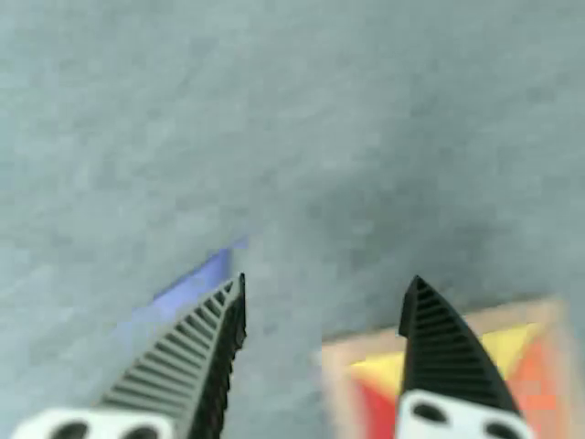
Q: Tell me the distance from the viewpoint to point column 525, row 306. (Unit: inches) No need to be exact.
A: 8
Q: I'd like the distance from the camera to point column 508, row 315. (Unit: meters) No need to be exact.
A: 0.21
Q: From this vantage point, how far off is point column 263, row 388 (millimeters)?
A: 209
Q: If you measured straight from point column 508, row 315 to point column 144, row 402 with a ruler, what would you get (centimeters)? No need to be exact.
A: 19
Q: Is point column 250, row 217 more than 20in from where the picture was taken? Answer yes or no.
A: No.
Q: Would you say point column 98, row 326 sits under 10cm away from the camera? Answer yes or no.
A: No.
